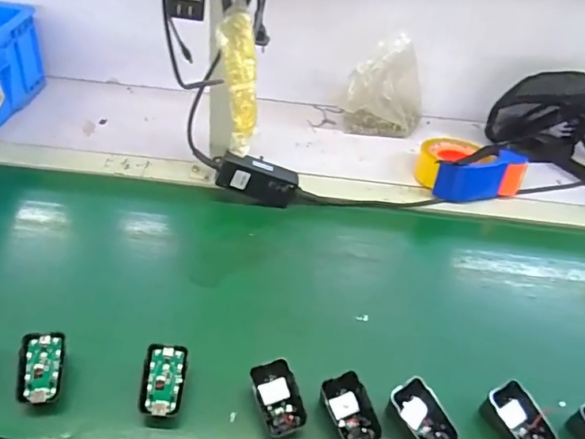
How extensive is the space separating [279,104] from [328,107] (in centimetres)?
9.8

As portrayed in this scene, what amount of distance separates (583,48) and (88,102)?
91.5 cm

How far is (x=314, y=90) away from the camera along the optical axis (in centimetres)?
96.3

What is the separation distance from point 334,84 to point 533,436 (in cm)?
68.3

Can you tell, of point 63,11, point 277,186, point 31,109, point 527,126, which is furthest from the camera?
point 63,11

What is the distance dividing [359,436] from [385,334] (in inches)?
5.47

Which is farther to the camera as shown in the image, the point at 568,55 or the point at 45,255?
the point at 568,55

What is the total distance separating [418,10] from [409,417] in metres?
0.723

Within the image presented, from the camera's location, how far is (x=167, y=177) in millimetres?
748

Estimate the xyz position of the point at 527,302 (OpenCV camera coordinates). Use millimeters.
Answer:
(297, 106, 642)

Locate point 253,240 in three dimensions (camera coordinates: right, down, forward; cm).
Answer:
(-5.7, 3.0, 68.8)

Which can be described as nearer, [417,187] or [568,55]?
[417,187]

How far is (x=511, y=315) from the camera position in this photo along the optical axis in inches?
24.38

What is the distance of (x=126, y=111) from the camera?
2.852 feet

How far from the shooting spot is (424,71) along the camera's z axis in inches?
37.73

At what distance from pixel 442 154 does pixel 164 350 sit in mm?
546

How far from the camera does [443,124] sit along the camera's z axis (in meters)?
0.981

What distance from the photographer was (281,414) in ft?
1.586

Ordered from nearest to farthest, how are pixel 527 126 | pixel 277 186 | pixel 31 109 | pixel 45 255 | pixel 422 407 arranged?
1. pixel 422 407
2. pixel 277 186
3. pixel 45 255
4. pixel 31 109
5. pixel 527 126

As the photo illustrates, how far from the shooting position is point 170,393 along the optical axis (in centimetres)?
47.5

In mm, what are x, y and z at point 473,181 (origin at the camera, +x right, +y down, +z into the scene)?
(275, -58, 766)

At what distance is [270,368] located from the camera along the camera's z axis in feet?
1.619
